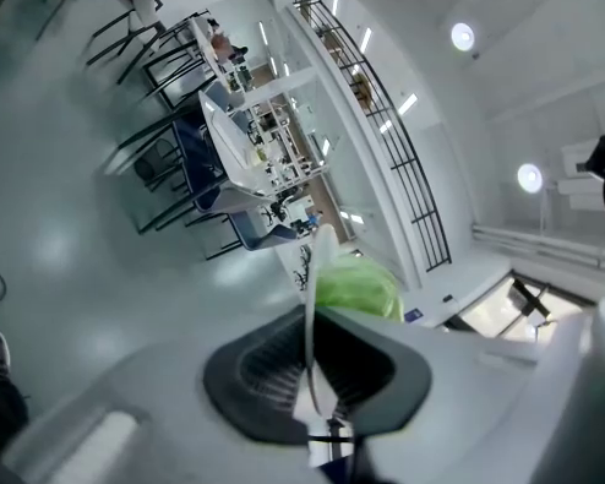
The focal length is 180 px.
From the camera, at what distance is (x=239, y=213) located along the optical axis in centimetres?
154.0

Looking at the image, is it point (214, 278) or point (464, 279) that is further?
point (464, 279)

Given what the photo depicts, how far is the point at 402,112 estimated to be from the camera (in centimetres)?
339.1

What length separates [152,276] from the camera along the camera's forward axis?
3.237ft

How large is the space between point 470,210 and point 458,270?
5.488 feet

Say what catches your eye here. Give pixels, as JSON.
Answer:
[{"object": "dish", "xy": [311, 295]}, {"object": "cabbage", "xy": [358, 288]}]

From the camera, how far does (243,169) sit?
116.6 centimetres

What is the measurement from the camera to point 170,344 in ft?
3.02

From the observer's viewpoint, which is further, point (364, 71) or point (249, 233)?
point (364, 71)

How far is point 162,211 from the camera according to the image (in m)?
1.24

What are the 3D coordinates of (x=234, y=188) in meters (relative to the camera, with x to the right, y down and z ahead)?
(-0.389, -0.301, 0.986)

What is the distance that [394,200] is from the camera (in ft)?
11.78

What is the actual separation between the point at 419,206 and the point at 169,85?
522.8 centimetres

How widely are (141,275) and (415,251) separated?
14.979 feet

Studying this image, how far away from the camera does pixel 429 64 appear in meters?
2.59

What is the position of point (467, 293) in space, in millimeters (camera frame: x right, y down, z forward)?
(3344, 1160, 3034)

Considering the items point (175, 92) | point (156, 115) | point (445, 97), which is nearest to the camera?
point (156, 115)

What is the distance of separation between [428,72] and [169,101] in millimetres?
5344
